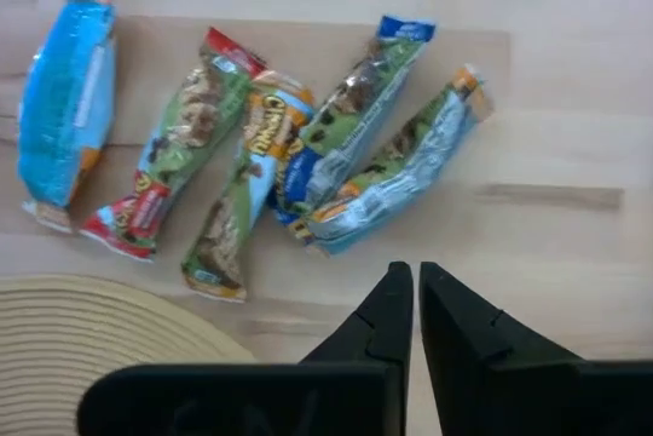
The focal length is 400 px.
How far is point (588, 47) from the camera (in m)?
0.22
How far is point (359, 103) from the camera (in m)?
0.20
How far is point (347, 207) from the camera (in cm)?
20.8
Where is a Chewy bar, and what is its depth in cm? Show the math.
Location: (202, 110)
Edge pixels: (112, 249), (240, 46)
Span in pixels = √((240 − 112)² + (249 − 46)²) = 240 px
Actual span ≈ 13.2 cm
Depth = focal length × actual span ÷ span in pixels = 400 × 13.2 ÷ 240 = 22.0 cm
